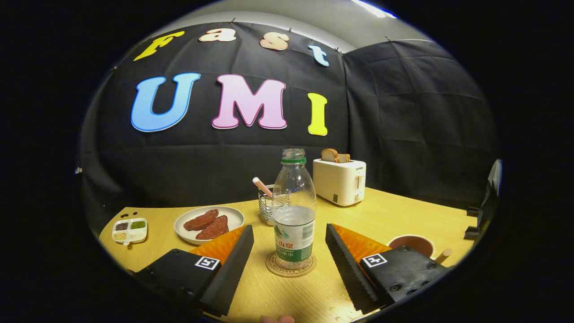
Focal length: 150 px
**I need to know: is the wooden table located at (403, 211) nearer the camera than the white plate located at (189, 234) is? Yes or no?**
No

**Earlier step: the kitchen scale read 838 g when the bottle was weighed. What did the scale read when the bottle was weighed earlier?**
838 g

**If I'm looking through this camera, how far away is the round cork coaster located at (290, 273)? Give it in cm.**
17.9 centimetres

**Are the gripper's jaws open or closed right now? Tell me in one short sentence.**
The gripper is open.

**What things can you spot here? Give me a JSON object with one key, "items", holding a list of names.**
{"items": ["plastic bottle", "round coaster", "toaster with bread", "plate with reddish-brown food", "divided seasoning dish", "wire holder", "bowl", "table", "black curtain", "colourful letters", "gripper jaws"]}

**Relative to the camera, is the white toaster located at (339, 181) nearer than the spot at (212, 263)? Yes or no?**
No

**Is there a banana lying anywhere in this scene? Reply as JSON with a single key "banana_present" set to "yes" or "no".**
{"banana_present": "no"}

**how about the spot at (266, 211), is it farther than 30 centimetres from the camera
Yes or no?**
Yes

